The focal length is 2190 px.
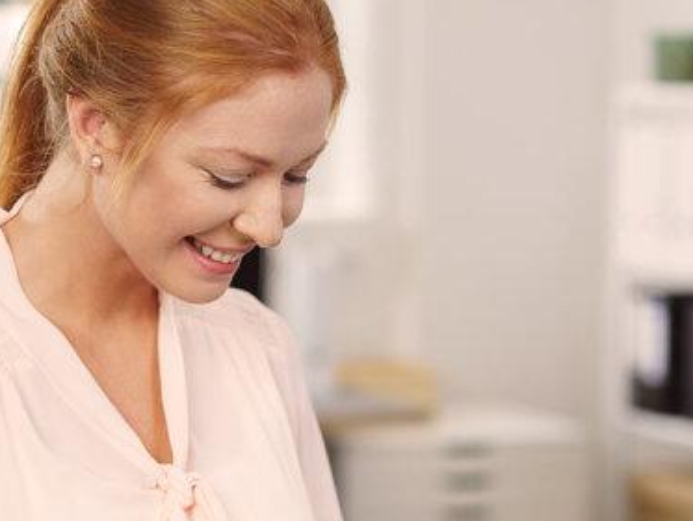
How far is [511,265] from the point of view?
590 cm

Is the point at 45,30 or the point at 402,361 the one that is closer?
the point at 45,30

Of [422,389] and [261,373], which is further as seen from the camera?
[422,389]

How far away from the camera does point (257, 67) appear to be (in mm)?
1318

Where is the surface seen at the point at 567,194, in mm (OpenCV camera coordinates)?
(595, -177, 5952)

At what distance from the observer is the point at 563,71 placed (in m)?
5.91

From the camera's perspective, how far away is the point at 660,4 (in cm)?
575

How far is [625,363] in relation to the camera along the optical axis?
5.28m

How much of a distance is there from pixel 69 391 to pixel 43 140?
217 millimetres

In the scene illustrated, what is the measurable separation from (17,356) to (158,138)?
0.16 metres

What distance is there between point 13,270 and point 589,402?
471 centimetres

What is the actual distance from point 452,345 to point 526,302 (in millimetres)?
247

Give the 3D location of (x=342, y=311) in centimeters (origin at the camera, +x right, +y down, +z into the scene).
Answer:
(-1, 13, 578)

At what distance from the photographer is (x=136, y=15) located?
4.45 feet

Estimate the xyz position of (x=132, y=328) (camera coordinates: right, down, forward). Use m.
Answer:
(-0.14, 0.05, 1.47)

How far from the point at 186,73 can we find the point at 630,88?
4.00 m

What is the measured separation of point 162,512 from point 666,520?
3871 mm

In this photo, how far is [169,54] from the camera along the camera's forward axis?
1331mm

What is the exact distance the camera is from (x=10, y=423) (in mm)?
1308

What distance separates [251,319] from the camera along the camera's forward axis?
156 centimetres
